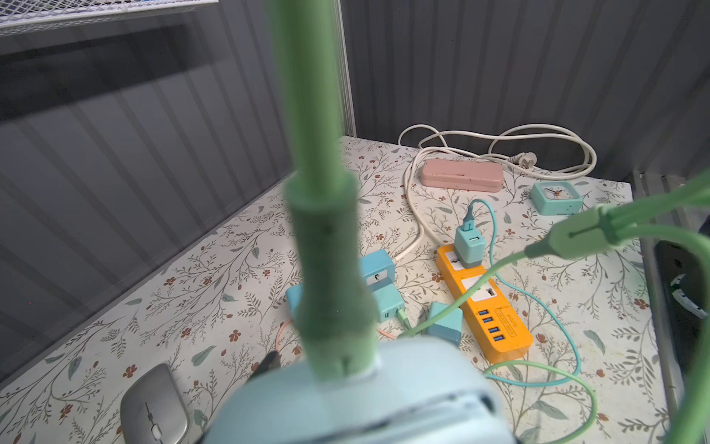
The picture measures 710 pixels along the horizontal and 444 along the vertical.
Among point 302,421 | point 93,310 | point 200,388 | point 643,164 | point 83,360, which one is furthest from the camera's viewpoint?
point 643,164

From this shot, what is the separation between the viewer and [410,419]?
40 millimetres

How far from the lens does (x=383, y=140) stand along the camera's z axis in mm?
828

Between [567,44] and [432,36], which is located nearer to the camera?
[567,44]

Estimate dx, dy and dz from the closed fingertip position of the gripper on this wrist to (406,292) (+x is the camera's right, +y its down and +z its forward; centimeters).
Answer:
(7.8, 5.1, 28.1)

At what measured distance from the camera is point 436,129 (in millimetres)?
702

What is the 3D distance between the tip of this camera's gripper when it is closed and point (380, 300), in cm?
25.7

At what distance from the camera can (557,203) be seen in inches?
17.37

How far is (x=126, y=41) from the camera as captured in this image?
0.39m

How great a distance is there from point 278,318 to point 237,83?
18.57 inches

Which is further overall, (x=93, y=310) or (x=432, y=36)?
(x=432, y=36)

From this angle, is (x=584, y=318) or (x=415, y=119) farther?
(x=415, y=119)

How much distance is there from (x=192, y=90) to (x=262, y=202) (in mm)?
244

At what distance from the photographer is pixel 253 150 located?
618mm

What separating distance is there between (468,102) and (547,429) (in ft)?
1.98

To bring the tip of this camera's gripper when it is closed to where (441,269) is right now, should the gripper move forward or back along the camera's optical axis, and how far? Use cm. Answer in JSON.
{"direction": "forward", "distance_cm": 29.3}

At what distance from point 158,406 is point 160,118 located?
426 millimetres

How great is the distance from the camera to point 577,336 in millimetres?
304

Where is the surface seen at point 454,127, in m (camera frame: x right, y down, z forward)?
(0.268, -0.237, 0.669)

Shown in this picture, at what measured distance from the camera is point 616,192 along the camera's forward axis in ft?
1.56

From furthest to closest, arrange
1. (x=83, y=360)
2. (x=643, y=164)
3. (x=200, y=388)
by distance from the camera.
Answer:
1. (x=643, y=164)
2. (x=83, y=360)
3. (x=200, y=388)

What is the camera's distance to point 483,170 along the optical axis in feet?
1.75

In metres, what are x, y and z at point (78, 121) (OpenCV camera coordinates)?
(-0.410, -0.139, 0.369)

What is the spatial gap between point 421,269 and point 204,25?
0.57 meters

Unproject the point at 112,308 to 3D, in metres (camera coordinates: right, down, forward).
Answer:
(-0.413, 0.139, 0.423)

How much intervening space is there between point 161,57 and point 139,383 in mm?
470

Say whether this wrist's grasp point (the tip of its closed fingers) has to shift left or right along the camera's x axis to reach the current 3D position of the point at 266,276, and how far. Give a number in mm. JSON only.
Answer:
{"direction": "left", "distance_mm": 154}
